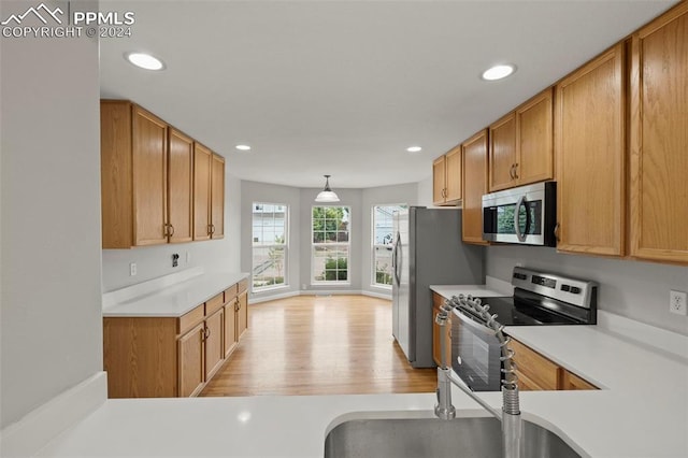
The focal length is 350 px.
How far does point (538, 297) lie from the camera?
2588mm

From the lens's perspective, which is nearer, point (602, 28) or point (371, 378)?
point (602, 28)

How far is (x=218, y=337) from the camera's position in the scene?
333 cm

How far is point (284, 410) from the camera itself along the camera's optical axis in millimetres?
1041

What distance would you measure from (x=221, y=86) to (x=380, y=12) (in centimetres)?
113

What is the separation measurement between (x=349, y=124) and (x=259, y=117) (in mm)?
716

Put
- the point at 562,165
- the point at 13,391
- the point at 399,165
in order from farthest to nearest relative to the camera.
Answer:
the point at 399,165
the point at 562,165
the point at 13,391

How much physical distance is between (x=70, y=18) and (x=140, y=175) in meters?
1.73

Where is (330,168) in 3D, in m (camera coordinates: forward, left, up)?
(4.82, 0.19, 0.85)

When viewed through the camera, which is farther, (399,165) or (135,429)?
(399,165)

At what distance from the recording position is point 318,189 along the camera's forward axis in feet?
23.5

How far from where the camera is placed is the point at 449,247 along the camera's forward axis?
12.0 ft

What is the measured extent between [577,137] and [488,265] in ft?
6.43

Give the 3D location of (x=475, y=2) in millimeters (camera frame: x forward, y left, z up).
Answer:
(1314, -500, 859)

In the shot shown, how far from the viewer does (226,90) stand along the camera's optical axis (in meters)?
2.15

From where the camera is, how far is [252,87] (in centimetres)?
210

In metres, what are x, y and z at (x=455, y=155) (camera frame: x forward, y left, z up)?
(3.64, -1.17, 0.77)

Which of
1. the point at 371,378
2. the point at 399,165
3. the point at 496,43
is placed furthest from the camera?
the point at 399,165

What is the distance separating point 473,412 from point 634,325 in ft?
4.71

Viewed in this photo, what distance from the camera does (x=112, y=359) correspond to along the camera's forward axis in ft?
7.75

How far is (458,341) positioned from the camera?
2754mm

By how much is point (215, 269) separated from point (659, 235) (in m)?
4.83

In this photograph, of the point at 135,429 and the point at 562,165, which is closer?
the point at 135,429
